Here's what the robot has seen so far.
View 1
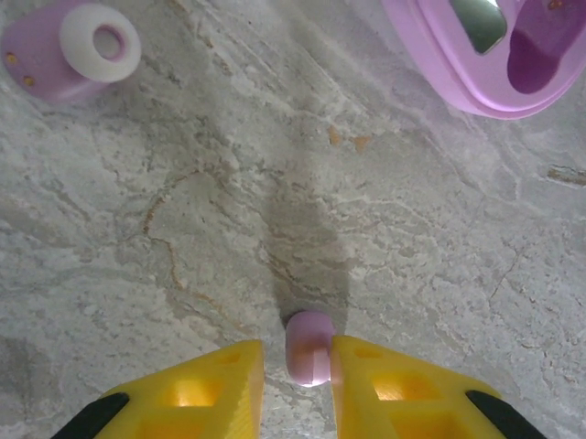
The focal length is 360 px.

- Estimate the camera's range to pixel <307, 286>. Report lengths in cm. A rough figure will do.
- 10 cm
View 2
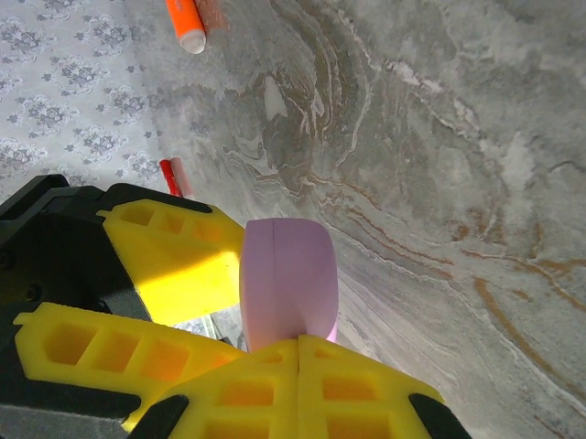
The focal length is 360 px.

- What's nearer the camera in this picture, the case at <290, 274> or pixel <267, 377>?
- pixel <267, 377>
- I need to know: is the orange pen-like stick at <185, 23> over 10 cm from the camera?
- yep
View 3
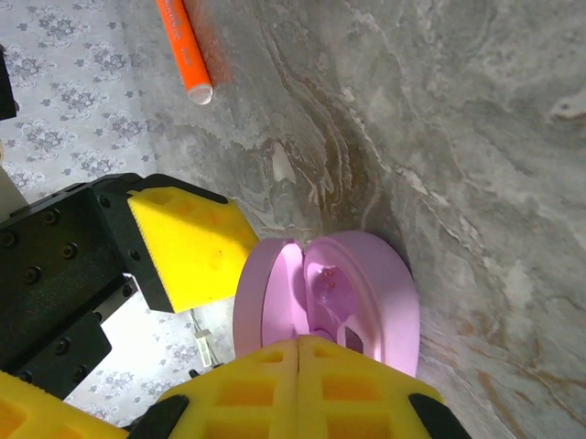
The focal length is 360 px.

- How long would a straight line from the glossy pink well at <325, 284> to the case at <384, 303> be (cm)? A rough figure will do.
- 2 cm
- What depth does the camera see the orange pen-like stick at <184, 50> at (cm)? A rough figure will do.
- 21 cm
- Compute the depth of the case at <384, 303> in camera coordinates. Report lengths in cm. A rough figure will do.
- 9 cm
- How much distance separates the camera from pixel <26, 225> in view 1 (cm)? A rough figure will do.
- 8 cm
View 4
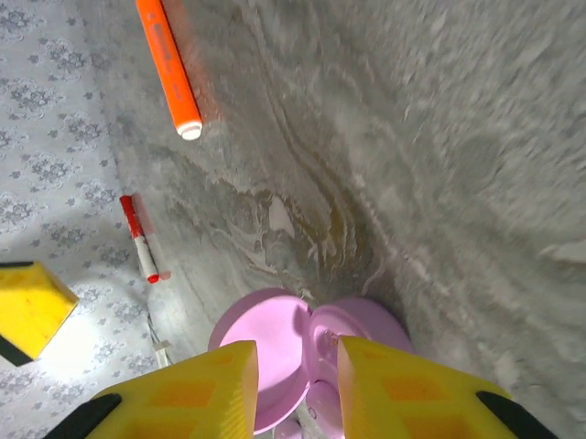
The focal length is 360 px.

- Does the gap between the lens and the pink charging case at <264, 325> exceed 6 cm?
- yep
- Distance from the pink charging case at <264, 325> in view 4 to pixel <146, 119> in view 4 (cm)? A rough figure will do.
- 29 cm
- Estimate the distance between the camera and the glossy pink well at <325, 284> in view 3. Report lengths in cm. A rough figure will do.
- 11 cm
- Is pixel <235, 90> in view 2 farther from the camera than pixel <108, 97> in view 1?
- yep
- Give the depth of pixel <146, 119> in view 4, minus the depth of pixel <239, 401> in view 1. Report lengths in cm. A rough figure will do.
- 28 cm
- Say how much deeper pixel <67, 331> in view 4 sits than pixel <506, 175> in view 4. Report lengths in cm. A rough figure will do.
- 56 cm
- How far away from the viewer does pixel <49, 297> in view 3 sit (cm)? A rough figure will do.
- 13 cm
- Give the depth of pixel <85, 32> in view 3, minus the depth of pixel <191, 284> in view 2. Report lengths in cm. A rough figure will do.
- 47 cm
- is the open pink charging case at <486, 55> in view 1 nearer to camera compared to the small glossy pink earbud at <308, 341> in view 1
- yep
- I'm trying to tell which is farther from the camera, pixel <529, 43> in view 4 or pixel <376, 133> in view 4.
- pixel <376, 133> in view 4
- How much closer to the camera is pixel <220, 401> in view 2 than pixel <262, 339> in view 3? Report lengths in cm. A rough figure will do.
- 3 cm
